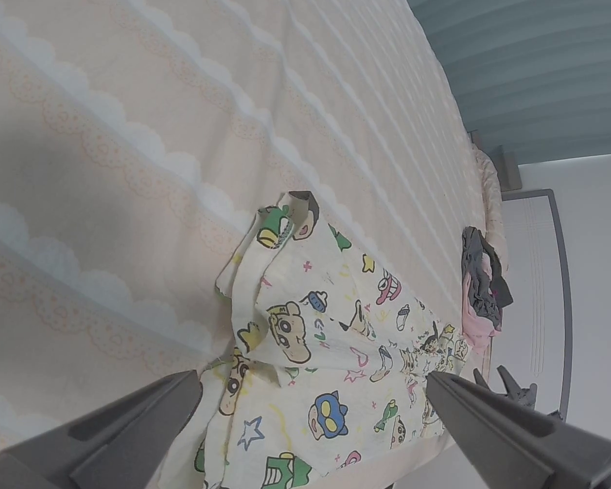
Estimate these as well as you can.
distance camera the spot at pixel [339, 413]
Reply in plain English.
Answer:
The estimated depth of the spot at pixel [339, 413] from the camera is 19.0 centimeters.
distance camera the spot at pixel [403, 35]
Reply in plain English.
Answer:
The estimated depth of the spot at pixel [403, 35] from the camera is 53.9 centimeters.
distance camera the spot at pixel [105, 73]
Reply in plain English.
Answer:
The estimated depth of the spot at pixel [105, 73] from the camera is 10.3 centimeters.
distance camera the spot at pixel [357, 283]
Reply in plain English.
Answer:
The estimated depth of the spot at pixel [357, 283] from the camera is 25.2 centimeters.
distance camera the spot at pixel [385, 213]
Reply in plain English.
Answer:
The estimated depth of the spot at pixel [385, 213] from the camera is 31.6 centimeters.
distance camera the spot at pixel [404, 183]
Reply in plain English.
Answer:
The estimated depth of the spot at pixel [404, 183] from the camera is 37.4 centimeters.
